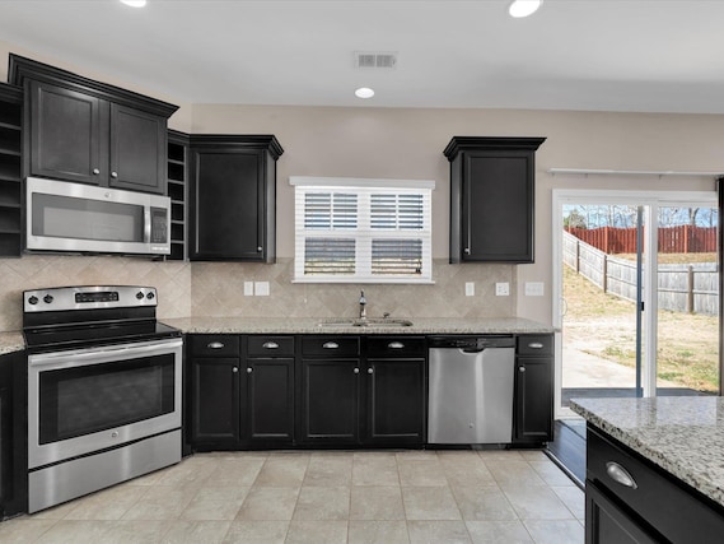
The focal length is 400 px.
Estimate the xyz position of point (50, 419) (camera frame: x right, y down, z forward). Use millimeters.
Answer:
(-1763, 835, 2261)

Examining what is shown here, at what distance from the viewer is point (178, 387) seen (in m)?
2.78

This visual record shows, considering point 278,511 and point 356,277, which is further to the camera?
point 356,277

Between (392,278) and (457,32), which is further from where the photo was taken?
(392,278)

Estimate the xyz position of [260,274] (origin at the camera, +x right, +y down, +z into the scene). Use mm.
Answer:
(-921, 23, 3610)

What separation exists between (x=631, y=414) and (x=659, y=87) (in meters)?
3.30

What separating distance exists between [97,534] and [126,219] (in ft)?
6.18

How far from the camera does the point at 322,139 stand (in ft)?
12.0

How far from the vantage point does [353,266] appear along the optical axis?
3.69 meters

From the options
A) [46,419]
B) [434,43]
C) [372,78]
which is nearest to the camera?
[46,419]

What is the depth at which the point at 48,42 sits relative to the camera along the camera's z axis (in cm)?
274

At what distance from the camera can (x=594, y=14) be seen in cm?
237

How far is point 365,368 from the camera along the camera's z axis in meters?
2.97

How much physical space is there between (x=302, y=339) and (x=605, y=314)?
288 cm

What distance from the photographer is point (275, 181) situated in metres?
3.59

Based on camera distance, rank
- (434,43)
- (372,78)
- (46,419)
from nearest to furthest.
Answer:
(46,419)
(434,43)
(372,78)

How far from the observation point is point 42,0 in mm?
2320

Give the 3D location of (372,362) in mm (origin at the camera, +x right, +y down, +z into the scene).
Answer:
(77, 675, 2974)

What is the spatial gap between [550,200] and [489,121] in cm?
93

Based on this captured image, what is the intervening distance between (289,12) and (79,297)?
2.32 metres

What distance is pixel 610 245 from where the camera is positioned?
12.3 feet

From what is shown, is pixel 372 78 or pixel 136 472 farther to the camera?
pixel 372 78

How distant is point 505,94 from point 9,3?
3.47 m
